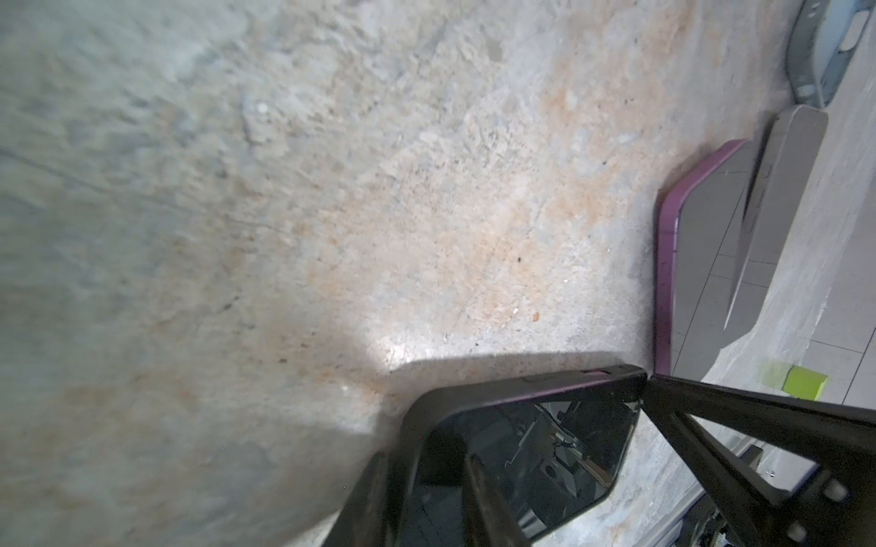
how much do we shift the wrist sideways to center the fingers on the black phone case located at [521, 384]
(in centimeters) right by 3.8
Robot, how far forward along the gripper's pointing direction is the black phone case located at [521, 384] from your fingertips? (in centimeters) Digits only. 2.5
